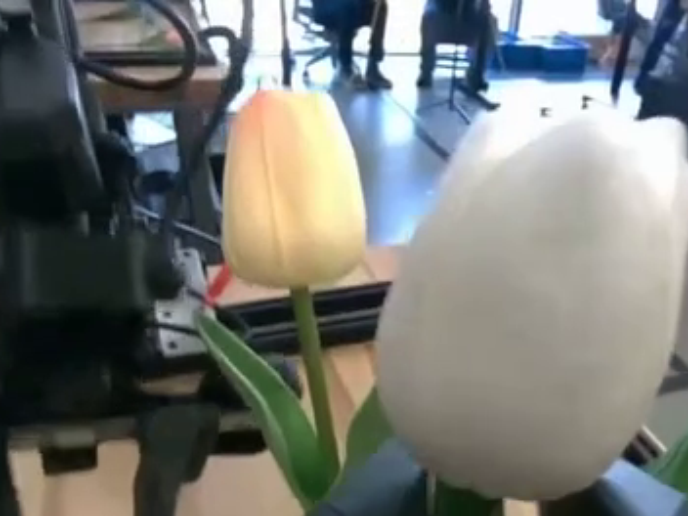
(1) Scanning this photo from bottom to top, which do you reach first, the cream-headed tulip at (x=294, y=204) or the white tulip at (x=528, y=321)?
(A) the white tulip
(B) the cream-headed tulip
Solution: (A) the white tulip
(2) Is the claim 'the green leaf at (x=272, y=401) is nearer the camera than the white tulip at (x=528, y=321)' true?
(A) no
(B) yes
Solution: (A) no
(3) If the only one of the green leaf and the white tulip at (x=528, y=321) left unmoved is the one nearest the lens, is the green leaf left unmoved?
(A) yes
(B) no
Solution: (B) no
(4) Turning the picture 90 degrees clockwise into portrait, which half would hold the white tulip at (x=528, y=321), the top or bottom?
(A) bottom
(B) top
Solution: (A) bottom
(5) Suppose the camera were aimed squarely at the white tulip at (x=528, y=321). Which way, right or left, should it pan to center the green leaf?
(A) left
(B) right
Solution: (A) left
